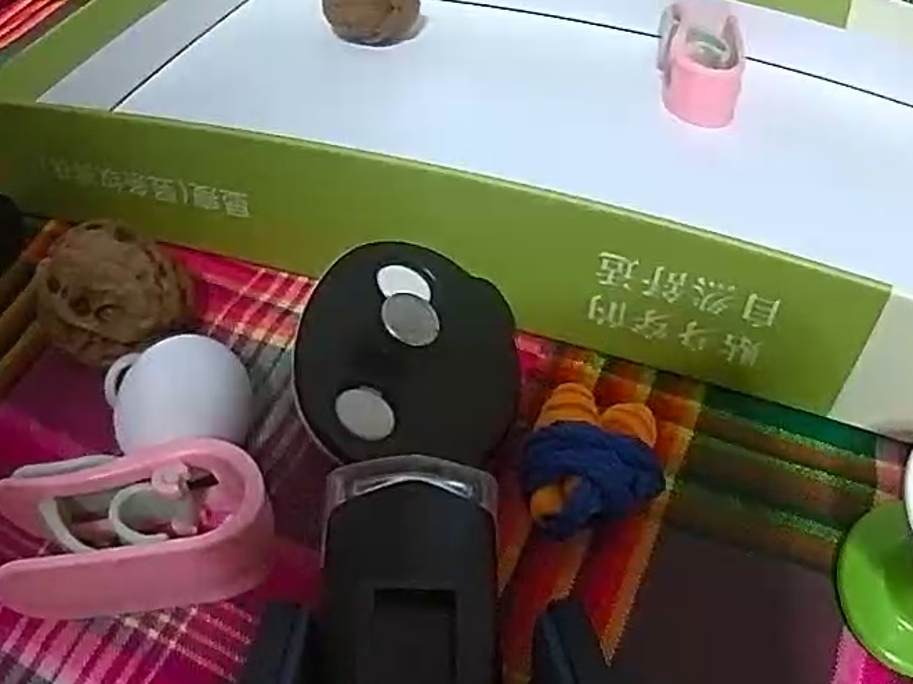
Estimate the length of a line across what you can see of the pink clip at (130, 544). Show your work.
Actual span ≈ 2.5 cm
Opposite edges: (117, 456), (141, 611)
Span in pixels = √((141 − 117)² + (611 − 456)²) = 157 px
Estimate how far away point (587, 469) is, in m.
0.13
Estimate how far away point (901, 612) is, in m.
0.12
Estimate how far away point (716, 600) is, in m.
0.13
